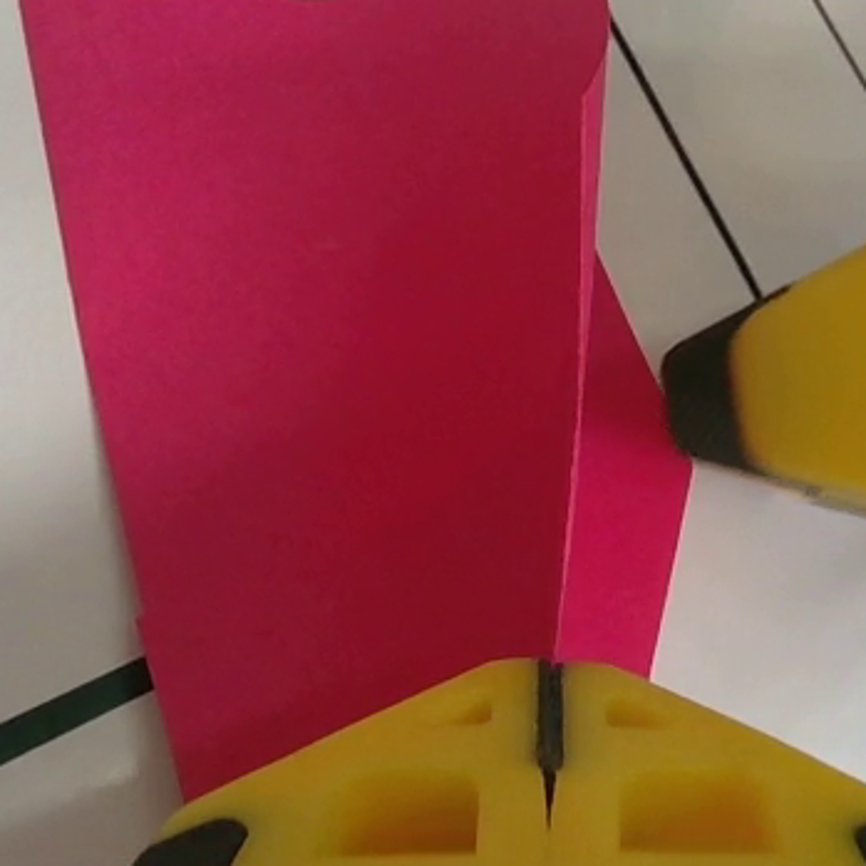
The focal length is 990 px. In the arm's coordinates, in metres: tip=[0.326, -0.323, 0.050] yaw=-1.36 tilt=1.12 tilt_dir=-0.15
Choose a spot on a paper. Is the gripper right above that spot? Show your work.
Paper: at (318, 326)
Spot straight below the gripper: (355, 766)
Gap right in the image ≈ -0.013 m
Gap up in the image ≈ 0.059 m
Image right, in the arm's axes = (cos(yaw), sin(yaw)) = (cos(-1.36), sin(-1.36)) = (0.209, -0.978)
Image up, in the arm's axes = (-sin(yaw), cos(yaw)) = (0.978, 0.209)
Move = gap right * image right + gap up * image up = -0.013 * (0.209, -0.978) + 0.059 * (0.978, 0.209) = (0.055, 0.025) m
Target = tip + move = (0.326, -0.323) + (0.055, 0.025) = (0.381, -0.298) m
Distance to move = sqrt(0.055^2 + 0.025^2) = 0.060 m
Lined up (within 0.02 m)? 0.060 >= 0.02, so no
